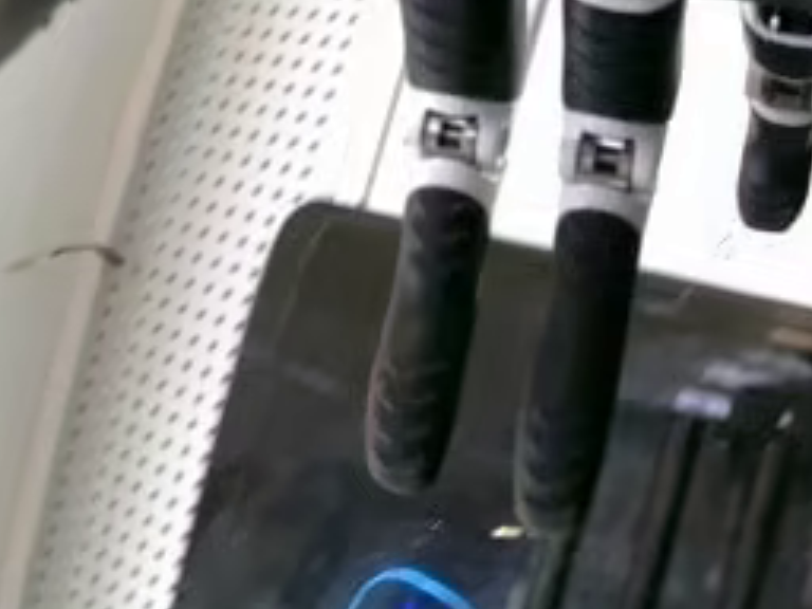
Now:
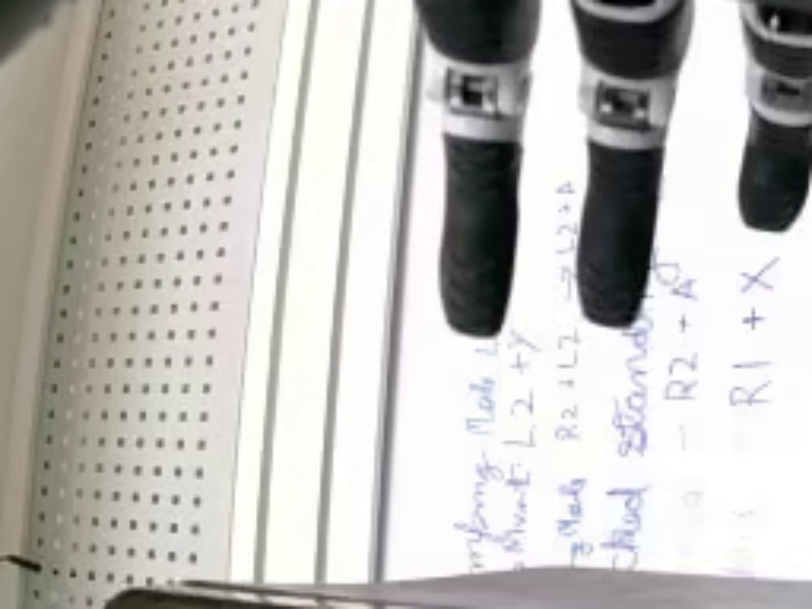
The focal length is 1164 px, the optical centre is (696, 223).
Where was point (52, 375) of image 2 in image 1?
[170, 83]
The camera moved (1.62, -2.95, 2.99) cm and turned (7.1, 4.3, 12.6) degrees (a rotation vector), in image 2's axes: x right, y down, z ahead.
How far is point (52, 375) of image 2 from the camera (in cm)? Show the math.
In image 1: (170, 83)
Lens distortion: too large to triangulate
Depth by eye ≈ 101.3 cm
